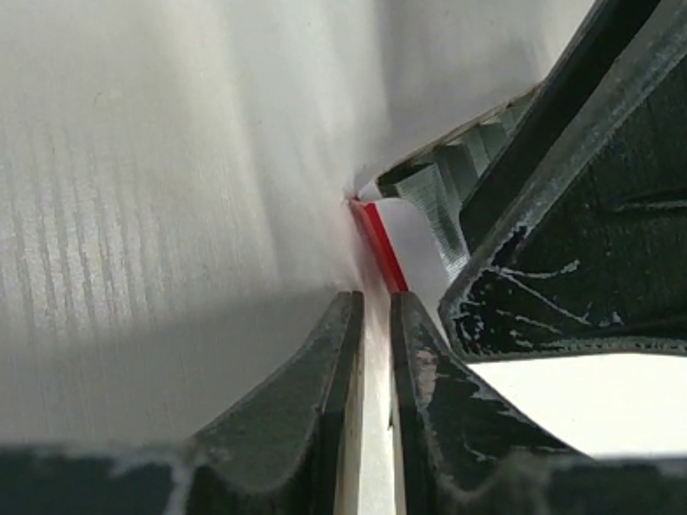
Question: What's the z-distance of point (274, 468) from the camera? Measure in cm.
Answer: About 7.1cm.

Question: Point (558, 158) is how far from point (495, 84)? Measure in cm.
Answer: Roughly 7.8cm.

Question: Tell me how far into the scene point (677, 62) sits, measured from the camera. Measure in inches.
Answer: About 3.6in.

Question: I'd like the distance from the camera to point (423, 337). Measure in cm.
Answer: The camera is 11.4cm from point (423, 337).

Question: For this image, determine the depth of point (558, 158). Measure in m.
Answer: About 0.106m.

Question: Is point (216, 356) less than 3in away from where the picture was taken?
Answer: No

